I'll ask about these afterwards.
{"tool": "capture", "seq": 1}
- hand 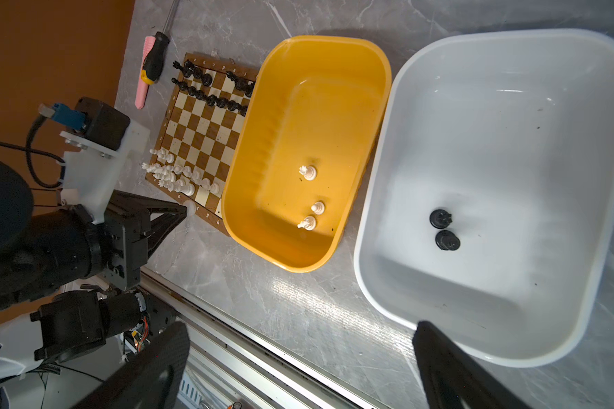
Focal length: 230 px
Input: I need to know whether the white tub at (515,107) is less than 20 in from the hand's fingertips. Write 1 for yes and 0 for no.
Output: 1
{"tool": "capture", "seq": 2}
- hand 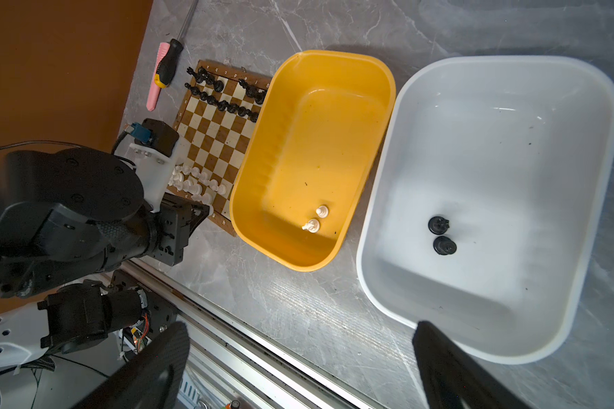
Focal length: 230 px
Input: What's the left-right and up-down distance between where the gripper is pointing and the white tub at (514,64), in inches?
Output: right: 7.7 in, up: 3.7 in
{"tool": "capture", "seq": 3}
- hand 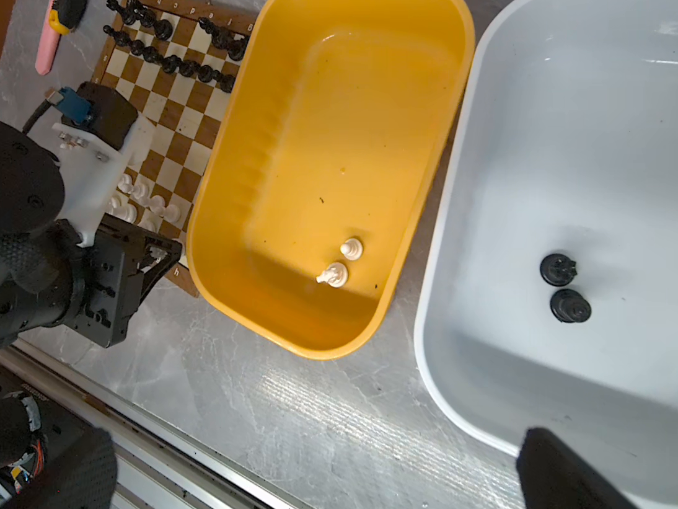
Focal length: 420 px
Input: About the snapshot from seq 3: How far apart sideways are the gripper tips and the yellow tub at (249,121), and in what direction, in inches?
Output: left: 1.9 in
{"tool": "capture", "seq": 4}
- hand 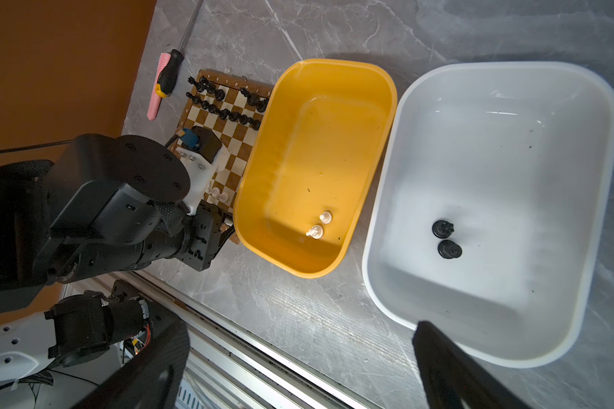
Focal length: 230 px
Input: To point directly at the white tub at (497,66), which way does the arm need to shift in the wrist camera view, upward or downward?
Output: up
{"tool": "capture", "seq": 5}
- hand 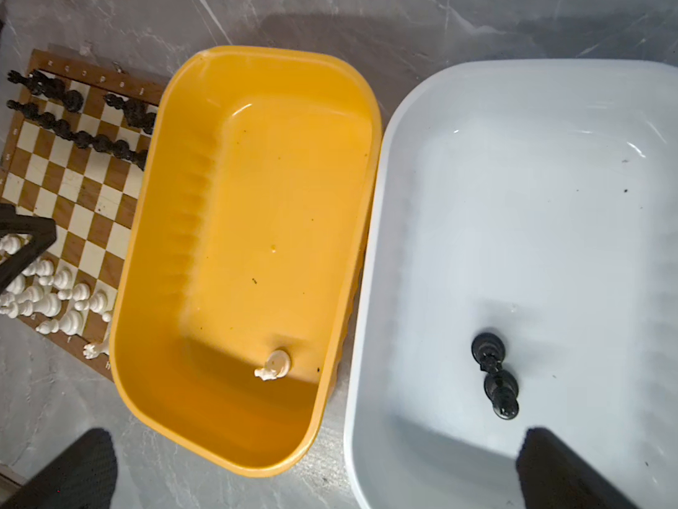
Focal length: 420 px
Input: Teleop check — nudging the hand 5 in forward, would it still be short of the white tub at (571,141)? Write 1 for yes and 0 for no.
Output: 1
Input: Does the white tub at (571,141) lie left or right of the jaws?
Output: right
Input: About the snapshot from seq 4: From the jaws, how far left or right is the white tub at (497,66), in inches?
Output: right: 7.3 in
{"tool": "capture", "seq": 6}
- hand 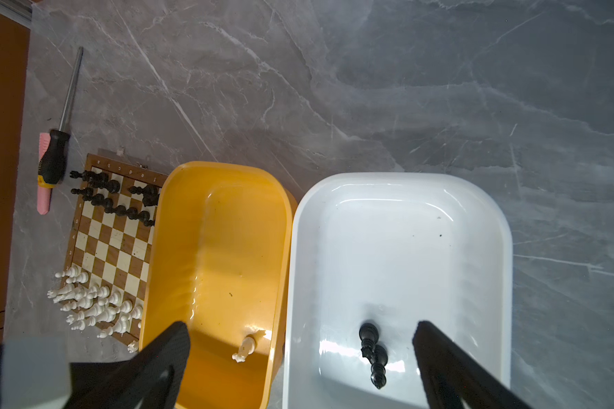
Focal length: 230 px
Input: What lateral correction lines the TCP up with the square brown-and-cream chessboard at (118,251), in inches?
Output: left: 10.7 in
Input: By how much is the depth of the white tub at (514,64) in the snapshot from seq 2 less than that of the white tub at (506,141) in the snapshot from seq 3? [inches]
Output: 3.3 in
